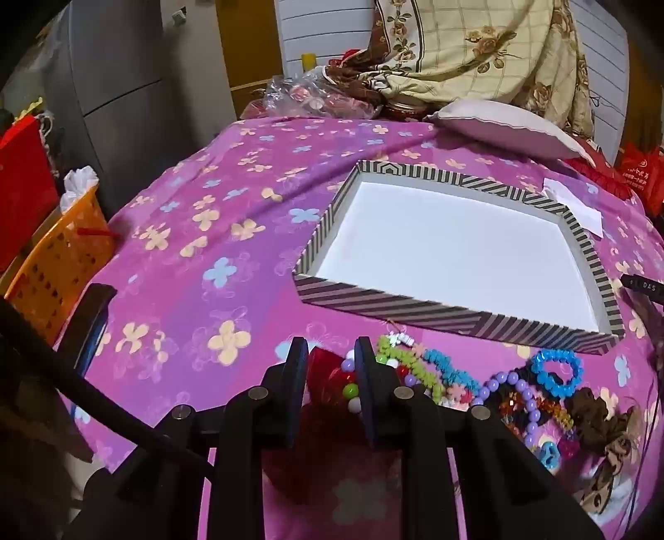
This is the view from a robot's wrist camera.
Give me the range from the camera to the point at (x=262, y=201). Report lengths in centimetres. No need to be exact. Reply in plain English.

It's about 32 cm away.

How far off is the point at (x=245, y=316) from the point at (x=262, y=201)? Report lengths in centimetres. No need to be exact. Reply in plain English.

17 cm or so.

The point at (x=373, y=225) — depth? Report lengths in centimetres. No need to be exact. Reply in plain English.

Maybe 28 cm.

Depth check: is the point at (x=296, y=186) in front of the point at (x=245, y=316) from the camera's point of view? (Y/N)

N.

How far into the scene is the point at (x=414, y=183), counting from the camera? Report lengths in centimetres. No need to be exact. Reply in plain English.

I'd say 33 cm.

